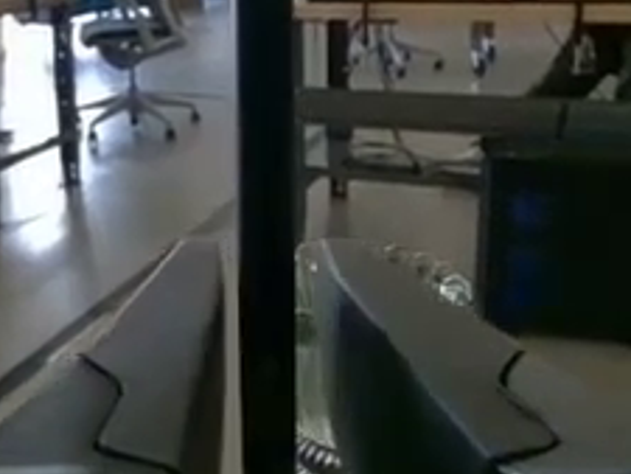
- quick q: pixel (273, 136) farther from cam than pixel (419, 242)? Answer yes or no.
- No
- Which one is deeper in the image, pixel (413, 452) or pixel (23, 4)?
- Pixel (23, 4)
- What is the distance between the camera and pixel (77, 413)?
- About 6 centimetres
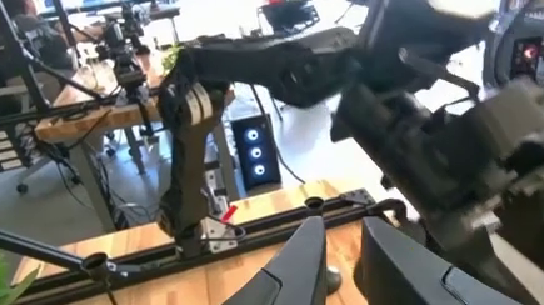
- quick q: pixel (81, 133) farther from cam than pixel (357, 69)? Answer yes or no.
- Yes
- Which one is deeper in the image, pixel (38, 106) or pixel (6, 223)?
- Pixel (6, 223)
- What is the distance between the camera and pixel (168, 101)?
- About 53 centimetres
